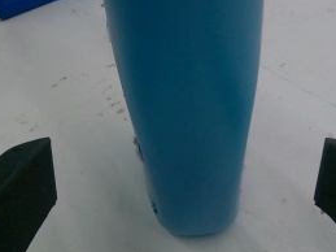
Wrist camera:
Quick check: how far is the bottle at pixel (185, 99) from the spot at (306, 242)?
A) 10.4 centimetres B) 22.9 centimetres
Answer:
A
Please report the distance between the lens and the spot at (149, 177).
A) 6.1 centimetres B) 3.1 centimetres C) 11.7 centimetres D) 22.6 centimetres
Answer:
C
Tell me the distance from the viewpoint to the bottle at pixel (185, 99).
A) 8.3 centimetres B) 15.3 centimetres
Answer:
A
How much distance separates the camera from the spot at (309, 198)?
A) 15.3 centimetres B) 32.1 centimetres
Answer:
A
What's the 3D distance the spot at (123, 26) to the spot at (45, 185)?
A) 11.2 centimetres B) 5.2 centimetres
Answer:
B
